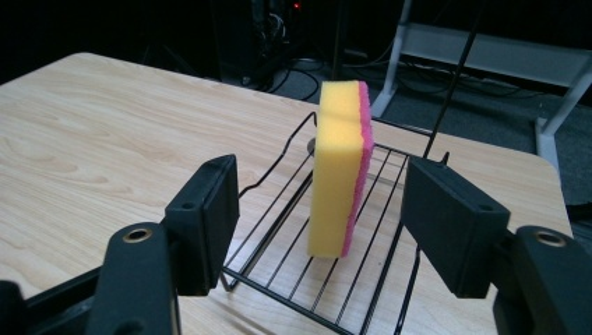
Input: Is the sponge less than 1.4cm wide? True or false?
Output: False
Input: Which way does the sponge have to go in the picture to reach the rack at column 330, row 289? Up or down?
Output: Down
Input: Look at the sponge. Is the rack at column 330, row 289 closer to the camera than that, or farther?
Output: Farther
